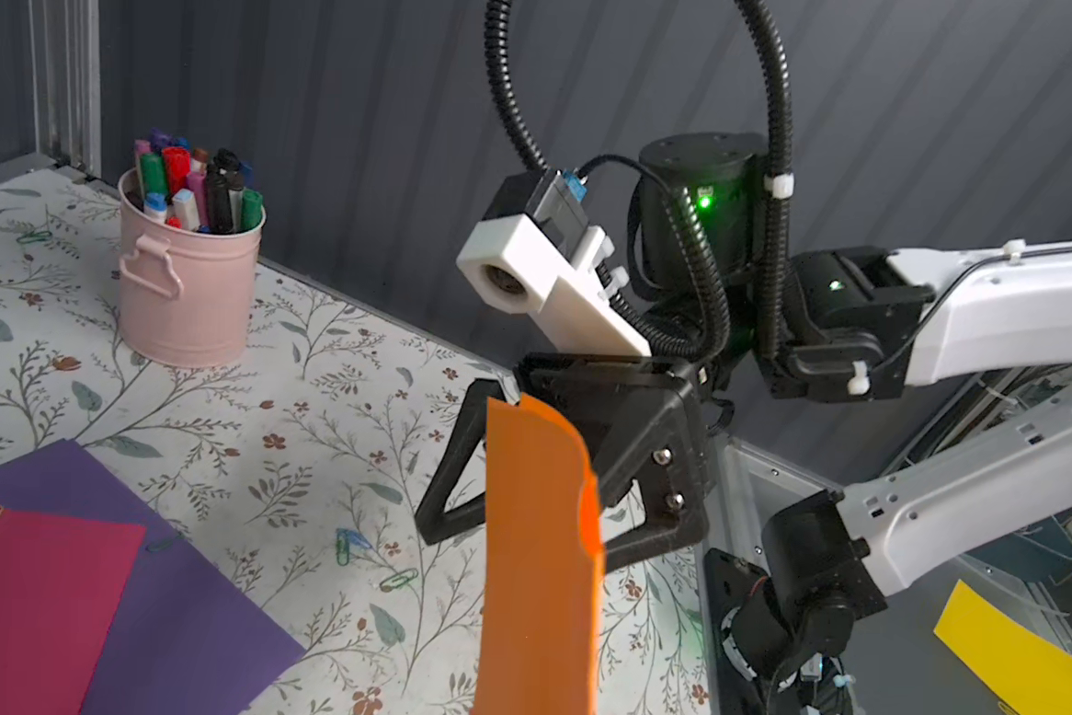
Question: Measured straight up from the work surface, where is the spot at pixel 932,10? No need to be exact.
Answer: Around 44 centimeters.

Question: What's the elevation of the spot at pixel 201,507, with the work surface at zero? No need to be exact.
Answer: Around 0 centimeters.

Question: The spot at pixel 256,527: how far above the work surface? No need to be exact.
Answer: Around 0 centimeters.

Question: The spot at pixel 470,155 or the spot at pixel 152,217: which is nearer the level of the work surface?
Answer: The spot at pixel 152,217.

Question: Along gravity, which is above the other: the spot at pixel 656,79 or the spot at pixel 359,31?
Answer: The spot at pixel 656,79.

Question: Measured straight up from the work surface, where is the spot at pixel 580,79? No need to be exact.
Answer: Around 27 centimeters.

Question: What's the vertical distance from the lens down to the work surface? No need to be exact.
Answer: Around 38 centimeters.

